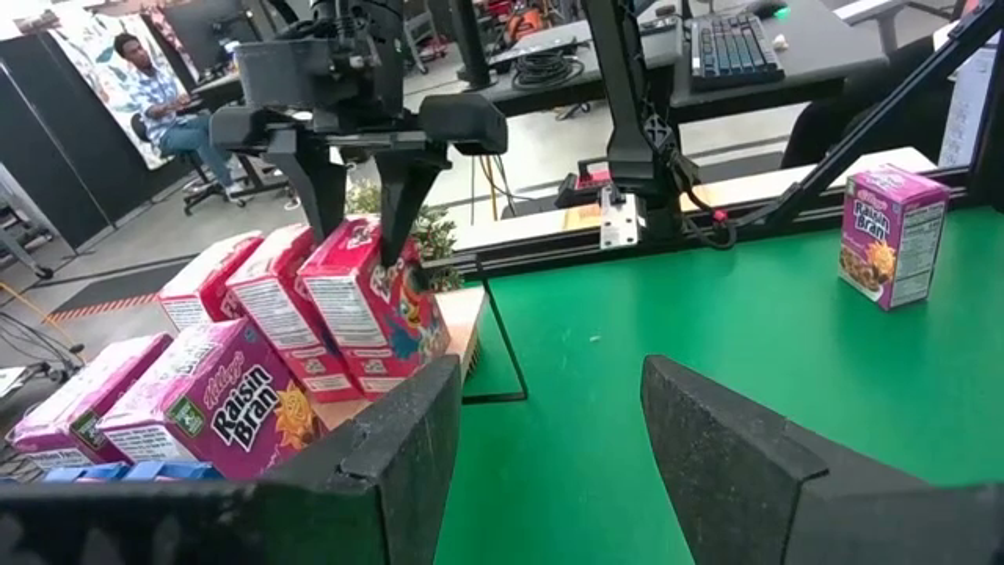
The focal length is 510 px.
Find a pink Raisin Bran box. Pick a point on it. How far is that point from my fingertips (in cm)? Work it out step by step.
Where the fingertips would meet: at (553, 376), depth ≈ 11.0 cm
Pink Raisin Bran box: at (894, 201), depth ≈ 43.6 cm
Forward = object depth - fingertip depth = 43.6 - 11.0 = 32.6 cm
Right of the fingertips ≈ 32.7 cm
Down from the fingertips ≈ -9.3 cm
Straight-line distance = √(forward² + right² + down²) = √(32.6² + 32.7² + (-9.3)²) = 47.1 cm
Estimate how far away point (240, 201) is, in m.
4.262
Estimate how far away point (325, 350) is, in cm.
34.6
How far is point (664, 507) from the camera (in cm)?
39.9
